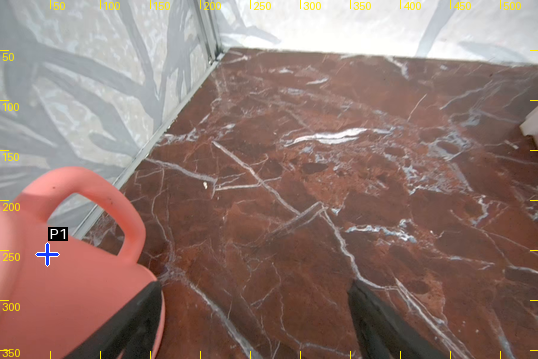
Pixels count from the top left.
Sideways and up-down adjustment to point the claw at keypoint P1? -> left 8.6 centimetres and up 2.4 centimetres
